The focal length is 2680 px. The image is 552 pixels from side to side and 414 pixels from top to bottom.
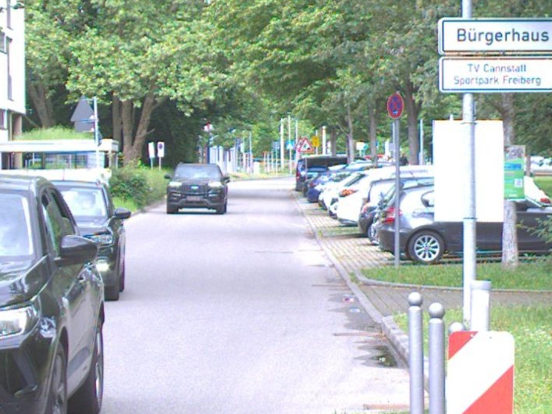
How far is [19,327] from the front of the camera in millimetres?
14882

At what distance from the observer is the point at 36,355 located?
14782 mm

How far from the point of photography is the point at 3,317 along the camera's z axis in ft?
48.3

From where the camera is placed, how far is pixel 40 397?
14693mm

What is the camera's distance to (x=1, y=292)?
14710mm

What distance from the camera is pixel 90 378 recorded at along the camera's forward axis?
15.5 m

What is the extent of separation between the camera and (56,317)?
1495cm
